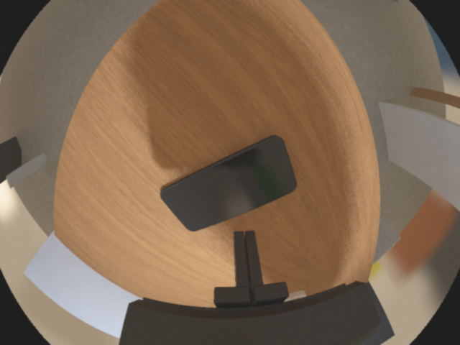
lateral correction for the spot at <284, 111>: Right: 2in.
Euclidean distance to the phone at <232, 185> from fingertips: 3in.
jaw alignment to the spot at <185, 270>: Left: 4in, then down: 8in.
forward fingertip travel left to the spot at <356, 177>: 3in.
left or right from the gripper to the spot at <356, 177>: Right.
